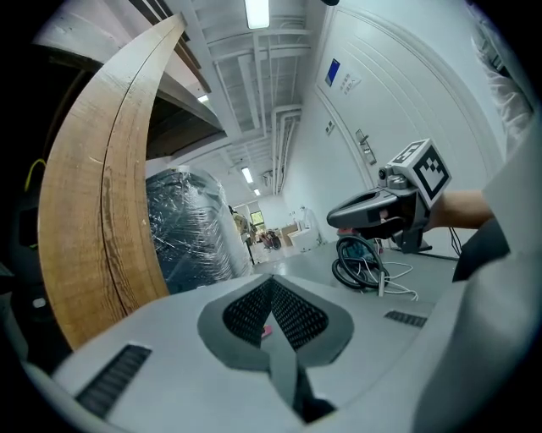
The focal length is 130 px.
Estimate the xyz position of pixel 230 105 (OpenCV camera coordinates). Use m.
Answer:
(-0.585, -1.576, 1.477)

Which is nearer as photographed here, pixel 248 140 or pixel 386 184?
pixel 386 184

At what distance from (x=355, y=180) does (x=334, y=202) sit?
2.278 ft

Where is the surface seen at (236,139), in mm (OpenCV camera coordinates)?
(-692, -1485, 2316)

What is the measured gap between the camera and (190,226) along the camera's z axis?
0.551 metres

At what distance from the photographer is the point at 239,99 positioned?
163.8 cm

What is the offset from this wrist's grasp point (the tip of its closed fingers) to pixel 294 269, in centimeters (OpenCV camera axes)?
(28.4, 65.5, 141.3)

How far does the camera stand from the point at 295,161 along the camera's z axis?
3201mm

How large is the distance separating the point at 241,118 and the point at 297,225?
342.0 centimetres

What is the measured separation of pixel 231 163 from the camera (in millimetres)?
3286

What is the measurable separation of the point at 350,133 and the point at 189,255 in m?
1.669

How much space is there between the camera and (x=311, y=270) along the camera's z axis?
1348 millimetres

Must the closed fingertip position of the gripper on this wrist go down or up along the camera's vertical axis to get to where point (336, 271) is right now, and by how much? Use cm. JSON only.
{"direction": "down", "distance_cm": 33.9}

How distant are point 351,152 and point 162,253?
176.4cm

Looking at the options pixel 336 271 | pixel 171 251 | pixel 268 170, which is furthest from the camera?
pixel 268 170

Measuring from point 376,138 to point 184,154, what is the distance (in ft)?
9.961

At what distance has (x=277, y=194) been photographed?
5.105 metres

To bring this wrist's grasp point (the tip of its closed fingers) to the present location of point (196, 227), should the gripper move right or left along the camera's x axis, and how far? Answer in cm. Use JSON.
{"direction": "left", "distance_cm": 36.8}

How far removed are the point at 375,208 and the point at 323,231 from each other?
2.955 metres

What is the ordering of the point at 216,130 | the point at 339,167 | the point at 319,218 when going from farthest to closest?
the point at 319,218 > the point at 216,130 > the point at 339,167

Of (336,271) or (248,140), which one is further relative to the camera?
(248,140)

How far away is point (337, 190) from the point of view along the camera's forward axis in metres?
1.768

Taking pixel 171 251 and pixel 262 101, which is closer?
pixel 171 251

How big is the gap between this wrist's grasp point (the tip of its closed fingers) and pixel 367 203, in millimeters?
145

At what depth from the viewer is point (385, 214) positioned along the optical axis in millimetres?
131

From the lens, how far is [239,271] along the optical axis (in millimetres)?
691

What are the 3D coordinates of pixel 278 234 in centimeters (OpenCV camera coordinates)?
(26.3, 79.2, 471.3)
